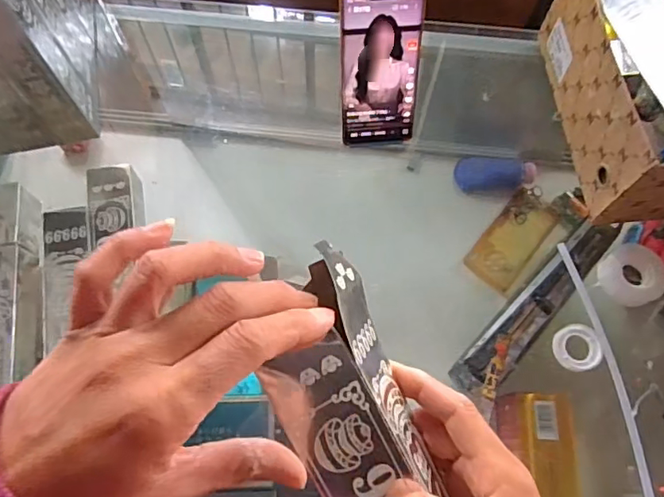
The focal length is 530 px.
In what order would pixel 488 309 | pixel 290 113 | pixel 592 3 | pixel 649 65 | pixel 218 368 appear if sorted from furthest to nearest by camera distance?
pixel 290 113 → pixel 488 309 → pixel 592 3 → pixel 649 65 → pixel 218 368

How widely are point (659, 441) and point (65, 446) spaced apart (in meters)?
0.479

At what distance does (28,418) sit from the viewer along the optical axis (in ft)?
0.625

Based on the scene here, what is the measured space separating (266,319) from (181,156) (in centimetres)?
64.3

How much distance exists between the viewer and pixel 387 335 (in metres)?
0.800

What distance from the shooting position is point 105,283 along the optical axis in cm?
20.8

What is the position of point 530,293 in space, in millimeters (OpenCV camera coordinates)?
(243, 55, 652)

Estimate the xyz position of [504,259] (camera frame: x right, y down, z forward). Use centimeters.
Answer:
(24.5, 1.5, 75.5)

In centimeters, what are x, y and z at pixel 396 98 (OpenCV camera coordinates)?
(6.3, -14.5, 52.1)

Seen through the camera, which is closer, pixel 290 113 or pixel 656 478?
pixel 656 478

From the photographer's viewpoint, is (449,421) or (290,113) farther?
(290,113)

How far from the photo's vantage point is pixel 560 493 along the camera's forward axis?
573 millimetres

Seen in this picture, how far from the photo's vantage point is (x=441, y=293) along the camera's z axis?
782 millimetres

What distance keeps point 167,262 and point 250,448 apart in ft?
0.274

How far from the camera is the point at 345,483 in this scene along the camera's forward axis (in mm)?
234

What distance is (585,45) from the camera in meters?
0.507

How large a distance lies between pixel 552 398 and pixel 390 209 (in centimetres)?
34.7

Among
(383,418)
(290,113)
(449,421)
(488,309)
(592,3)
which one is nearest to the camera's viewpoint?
(383,418)

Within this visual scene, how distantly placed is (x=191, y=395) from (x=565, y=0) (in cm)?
54.2

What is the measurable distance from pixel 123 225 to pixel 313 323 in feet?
1.050

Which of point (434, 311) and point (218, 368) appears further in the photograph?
point (434, 311)

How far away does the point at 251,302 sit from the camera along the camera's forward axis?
0.210 meters

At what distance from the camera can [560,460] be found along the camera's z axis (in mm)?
585
